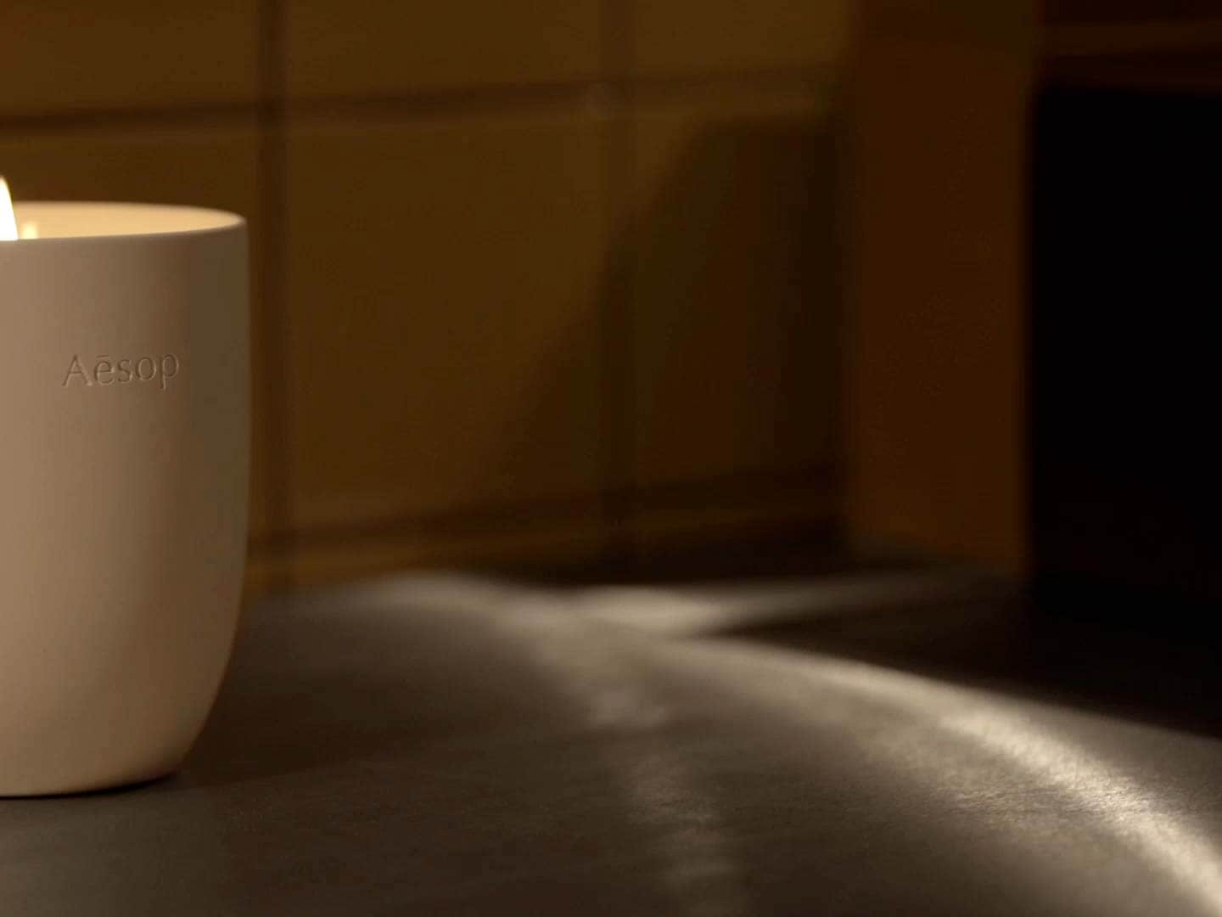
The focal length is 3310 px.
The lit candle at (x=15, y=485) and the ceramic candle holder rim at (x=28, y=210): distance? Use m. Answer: ~0.079m
